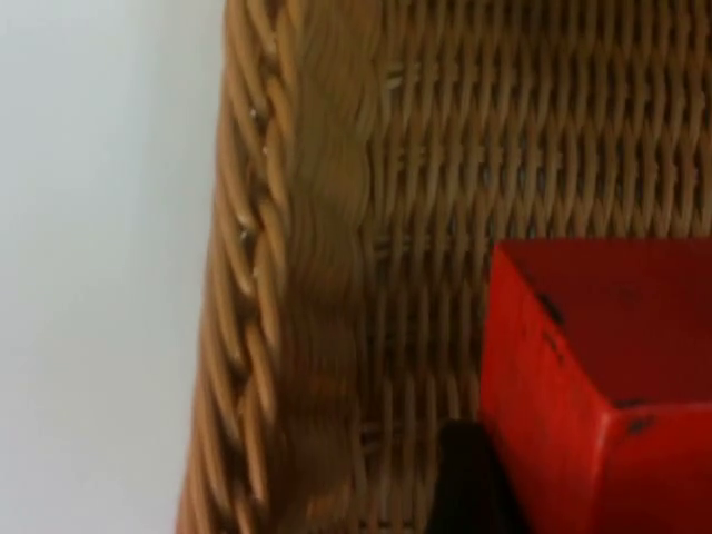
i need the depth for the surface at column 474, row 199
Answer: Around 18.2 centimeters.
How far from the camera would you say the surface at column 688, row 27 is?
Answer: Around 19.8 centimeters.
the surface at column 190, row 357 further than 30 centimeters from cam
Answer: No.
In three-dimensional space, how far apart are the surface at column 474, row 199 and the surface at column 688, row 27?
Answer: Around 8.3 centimeters.
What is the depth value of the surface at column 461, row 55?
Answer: Around 19.1 centimeters.
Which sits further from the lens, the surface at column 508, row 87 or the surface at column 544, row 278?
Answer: The surface at column 508, row 87.
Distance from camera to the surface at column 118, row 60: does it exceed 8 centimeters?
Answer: Yes.
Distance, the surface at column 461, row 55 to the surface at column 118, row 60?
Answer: Around 9.6 centimeters.
